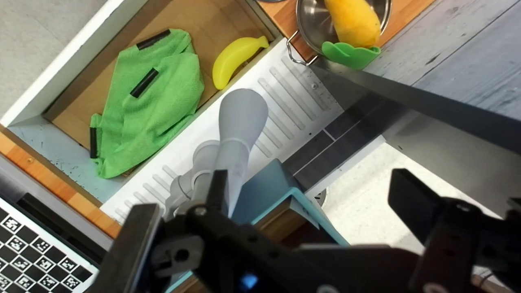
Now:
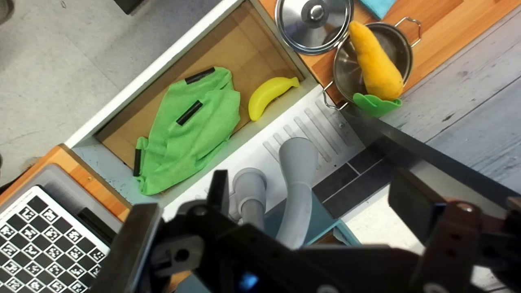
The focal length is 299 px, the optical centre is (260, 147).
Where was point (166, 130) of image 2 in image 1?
[121, 104]
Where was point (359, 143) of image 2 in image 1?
[336, 106]
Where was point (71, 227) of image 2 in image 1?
[8, 215]
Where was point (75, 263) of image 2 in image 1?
[18, 255]
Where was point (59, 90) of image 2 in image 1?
[32, 79]
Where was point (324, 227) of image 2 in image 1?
[278, 198]
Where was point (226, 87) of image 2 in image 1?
[185, 51]
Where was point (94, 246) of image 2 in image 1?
[37, 236]
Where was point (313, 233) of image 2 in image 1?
[263, 206]
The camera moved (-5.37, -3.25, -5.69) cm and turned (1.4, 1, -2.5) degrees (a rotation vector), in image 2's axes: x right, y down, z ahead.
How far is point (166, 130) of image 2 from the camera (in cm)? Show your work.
Same point in image 1: (121, 104)
Lens distortion: small
With the camera's turn undone = (121, 104) rotated by (-1.4, -1, 2.5) degrees = (117, 105)
Disparity in x = 117 - 166 = -49 px
Pixels from centre = 117 - 260 = -143 px
Depth = (focal length * move right - pixels from centre * move ahead) / disparity = (299 * (-5.37) - (-143) * (-5.69)) / (-49) = (-1605.63 - 813.67) / (-49) = -2419.3 / (-49) = 49.4 cm
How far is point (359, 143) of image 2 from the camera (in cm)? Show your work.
Same point in image 1: (336, 106)
Lens distortion: small
With the camera's turn undone = (336, 106) rotated by (-1.4, -1, 2.5) degrees = (332, 117)
Disparity in x = 332 - 359 = -27 px
Pixels from centre = 332 - 260 = 72 px
Depth = (focal length * move right - pixels from centre * move ahead) / disparity = (299 * (-5.37) - 72 * (-5.69)) / (-27) = (-1605.63 - (-409.68)) / (-27) = -1195.95 / (-27) = 44.3 cm
